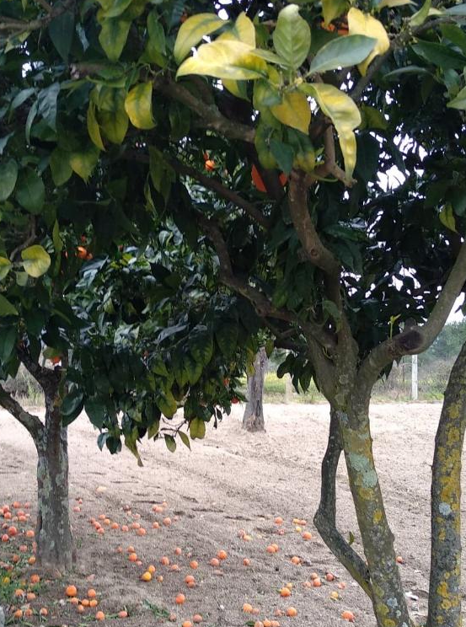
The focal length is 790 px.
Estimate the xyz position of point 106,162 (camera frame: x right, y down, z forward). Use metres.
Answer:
(-0.36, -0.43, 2.21)

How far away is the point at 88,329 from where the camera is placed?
127 inches

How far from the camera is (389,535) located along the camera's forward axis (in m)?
2.44

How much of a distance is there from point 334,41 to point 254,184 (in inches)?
47.9

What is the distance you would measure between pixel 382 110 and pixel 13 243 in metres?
1.31

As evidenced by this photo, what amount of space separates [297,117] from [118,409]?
6.65 feet

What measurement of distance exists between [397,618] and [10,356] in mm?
1391

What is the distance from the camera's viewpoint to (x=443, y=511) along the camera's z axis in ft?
8.26

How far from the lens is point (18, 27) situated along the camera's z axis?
1692 millimetres

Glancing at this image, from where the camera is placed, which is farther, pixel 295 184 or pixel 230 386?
pixel 230 386

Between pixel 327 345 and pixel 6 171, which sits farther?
pixel 327 345

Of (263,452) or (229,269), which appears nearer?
(229,269)

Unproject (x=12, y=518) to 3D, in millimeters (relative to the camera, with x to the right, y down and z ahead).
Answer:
(-2030, 1885, 7195)

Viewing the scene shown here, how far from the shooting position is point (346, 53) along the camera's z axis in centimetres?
120

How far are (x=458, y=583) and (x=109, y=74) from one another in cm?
187

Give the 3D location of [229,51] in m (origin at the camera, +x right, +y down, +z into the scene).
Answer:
(-0.01, -0.38, 1.14)

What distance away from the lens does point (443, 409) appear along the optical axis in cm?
261

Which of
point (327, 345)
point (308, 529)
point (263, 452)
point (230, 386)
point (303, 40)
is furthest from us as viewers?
point (263, 452)

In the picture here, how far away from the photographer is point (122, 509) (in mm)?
7793

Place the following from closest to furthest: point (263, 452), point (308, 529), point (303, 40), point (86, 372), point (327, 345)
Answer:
point (303, 40)
point (327, 345)
point (86, 372)
point (308, 529)
point (263, 452)

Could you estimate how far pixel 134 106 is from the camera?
5.22 feet

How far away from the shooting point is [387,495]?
9120mm

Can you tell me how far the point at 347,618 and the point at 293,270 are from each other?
3.48 meters
